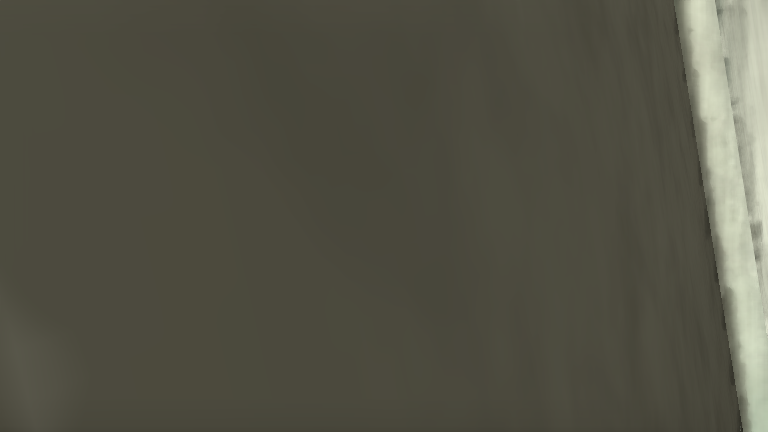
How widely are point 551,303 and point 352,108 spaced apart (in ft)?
0.51

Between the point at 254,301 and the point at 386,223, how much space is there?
4.9cm

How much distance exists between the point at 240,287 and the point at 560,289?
0.652 feet

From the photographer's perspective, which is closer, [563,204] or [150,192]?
[150,192]

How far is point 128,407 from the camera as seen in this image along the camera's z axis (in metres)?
0.08

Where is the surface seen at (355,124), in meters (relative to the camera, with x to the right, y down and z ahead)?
(-0.007, -0.024, 0.131)

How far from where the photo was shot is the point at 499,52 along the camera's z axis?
0.744 feet

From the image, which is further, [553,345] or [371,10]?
[553,345]

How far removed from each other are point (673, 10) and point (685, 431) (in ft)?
4.30

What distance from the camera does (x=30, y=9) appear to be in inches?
2.82

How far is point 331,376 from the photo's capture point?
11.2cm

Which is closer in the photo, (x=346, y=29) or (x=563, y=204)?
(x=346, y=29)

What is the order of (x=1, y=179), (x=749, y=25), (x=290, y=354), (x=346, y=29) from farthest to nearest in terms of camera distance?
(x=749, y=25) > (x=346, y=29) > (x=290, y=354) > (x=1, y=179)

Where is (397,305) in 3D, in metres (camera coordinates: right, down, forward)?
(0.004, 0.024, 0.136)

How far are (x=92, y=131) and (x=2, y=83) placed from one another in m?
0.01

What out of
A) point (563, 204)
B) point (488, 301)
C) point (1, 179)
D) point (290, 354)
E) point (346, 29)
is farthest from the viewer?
point (563, 204)

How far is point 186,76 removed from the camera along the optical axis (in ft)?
0.30

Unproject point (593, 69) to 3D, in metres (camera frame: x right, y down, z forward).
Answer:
(0.163, -0.114, 0.395)

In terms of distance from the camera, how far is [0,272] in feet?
0.21

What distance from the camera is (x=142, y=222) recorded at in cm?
8.1

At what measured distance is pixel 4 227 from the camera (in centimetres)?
6.6

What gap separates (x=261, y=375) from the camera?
97 millimetres

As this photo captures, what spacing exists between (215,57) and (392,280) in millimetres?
70
